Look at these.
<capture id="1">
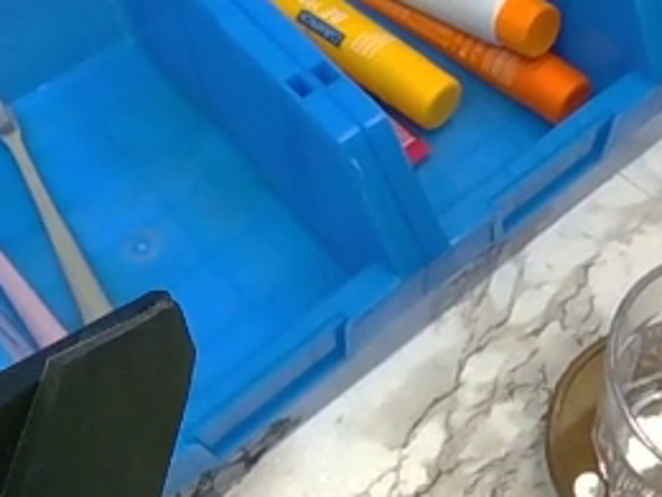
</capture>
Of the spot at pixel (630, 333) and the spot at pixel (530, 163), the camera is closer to the spot at pixel (630, 333).
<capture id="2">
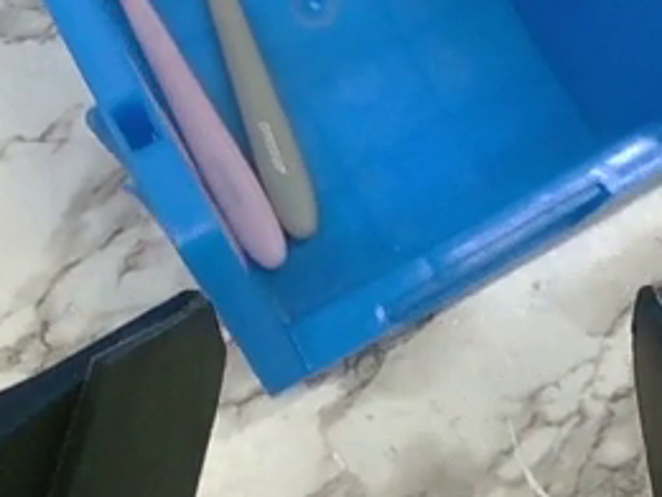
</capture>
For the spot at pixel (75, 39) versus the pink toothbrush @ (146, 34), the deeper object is the pink toothbrush @ (146, 34).
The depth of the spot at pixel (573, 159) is 34.0cm.
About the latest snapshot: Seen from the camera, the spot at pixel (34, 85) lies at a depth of 34.7cm.
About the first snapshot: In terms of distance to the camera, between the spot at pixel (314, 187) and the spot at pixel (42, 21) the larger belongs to the spot at pixel (42, 21).
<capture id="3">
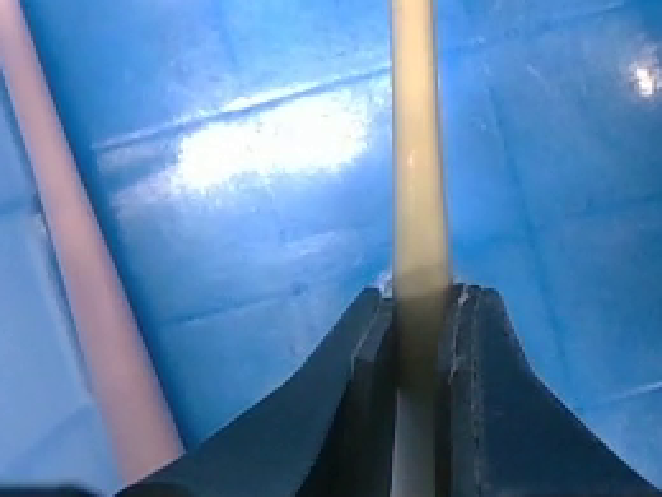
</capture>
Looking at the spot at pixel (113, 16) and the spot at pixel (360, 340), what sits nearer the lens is the spot at pixel (360, 340).
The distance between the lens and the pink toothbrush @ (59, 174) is 17.5cm.
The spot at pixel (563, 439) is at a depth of 8.8cm.
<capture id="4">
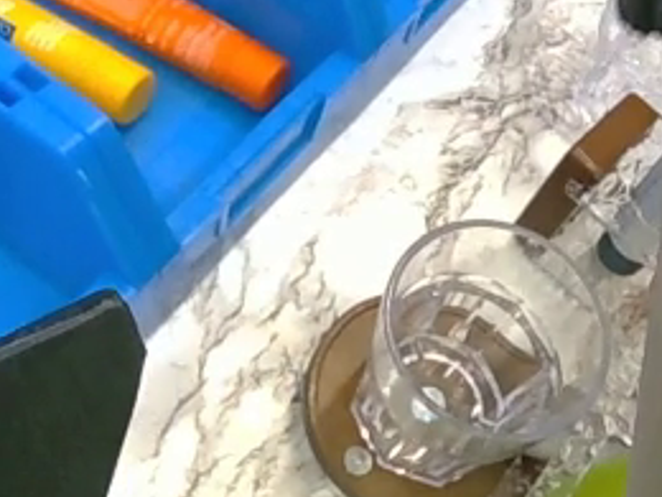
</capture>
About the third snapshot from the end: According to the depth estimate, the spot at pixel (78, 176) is 34.2cm from the camera.
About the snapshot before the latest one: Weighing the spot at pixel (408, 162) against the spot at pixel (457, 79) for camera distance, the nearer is the spot at pixel (408, 162).
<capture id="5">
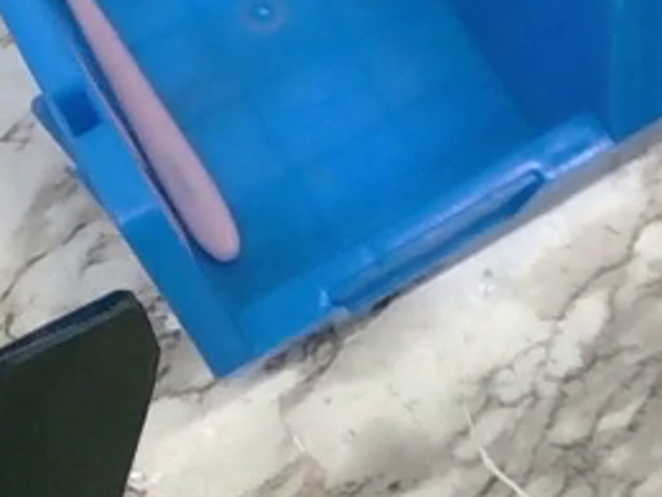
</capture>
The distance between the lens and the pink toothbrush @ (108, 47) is 35.4cm.
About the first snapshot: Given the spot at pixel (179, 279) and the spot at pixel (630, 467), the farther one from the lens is the spot at pixel (179, 279).
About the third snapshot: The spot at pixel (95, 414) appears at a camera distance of 18.2cm.
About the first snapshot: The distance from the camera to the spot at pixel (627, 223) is 46.7cm.
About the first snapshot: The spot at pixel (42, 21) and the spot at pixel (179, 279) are 14.2cm apart.
